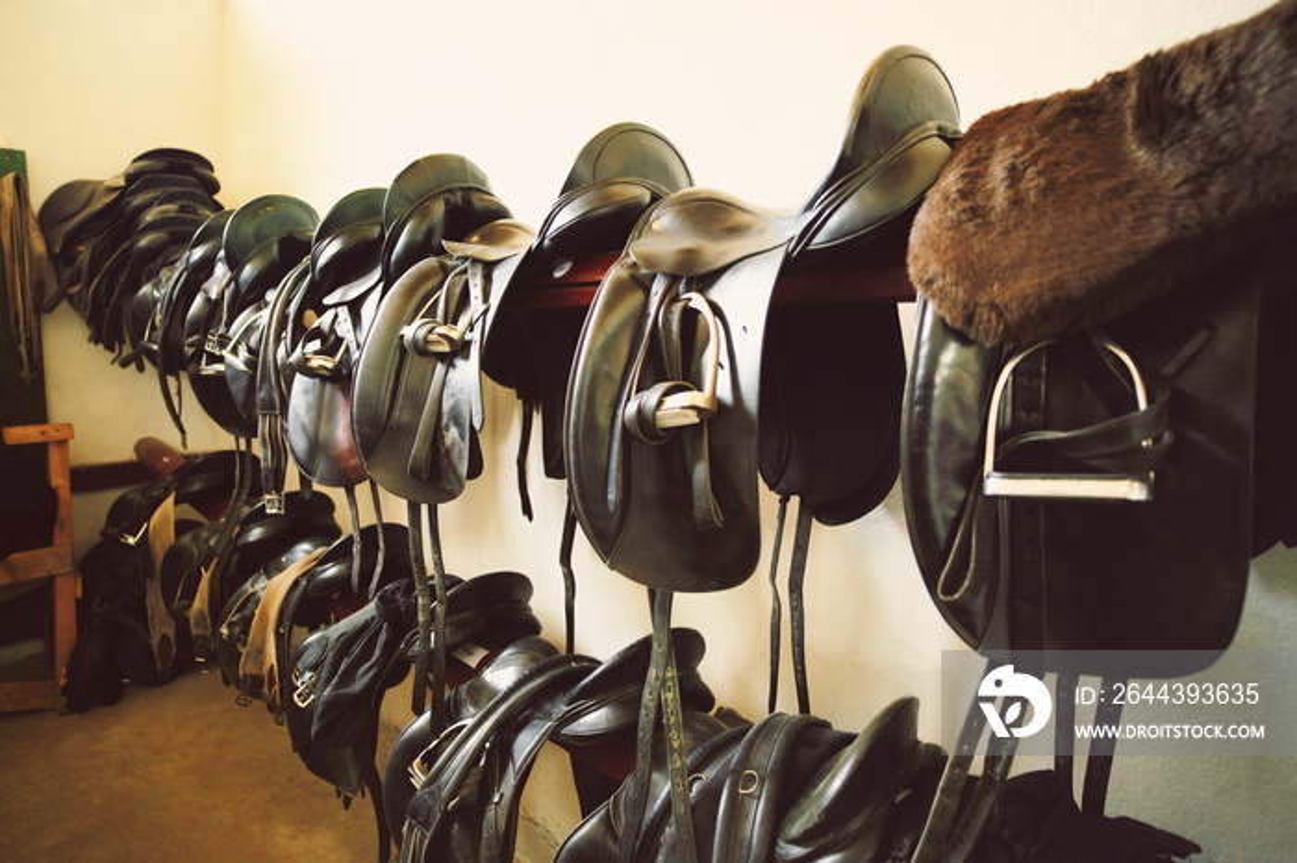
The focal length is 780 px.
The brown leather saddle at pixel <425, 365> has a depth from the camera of 4.5 feet.
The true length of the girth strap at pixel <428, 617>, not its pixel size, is 1.4 feet.
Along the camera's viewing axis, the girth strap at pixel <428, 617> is 4.7 feet out.
